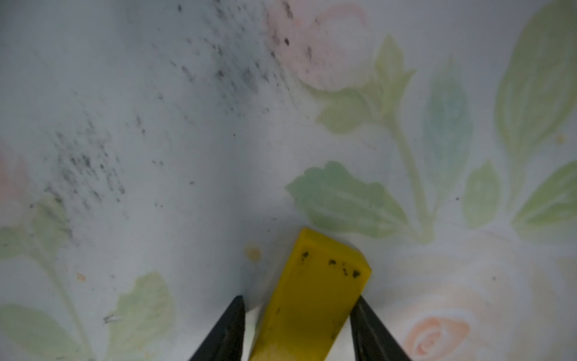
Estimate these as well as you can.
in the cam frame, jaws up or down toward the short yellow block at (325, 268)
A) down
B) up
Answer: B
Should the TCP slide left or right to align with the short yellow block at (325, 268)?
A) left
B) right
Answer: B
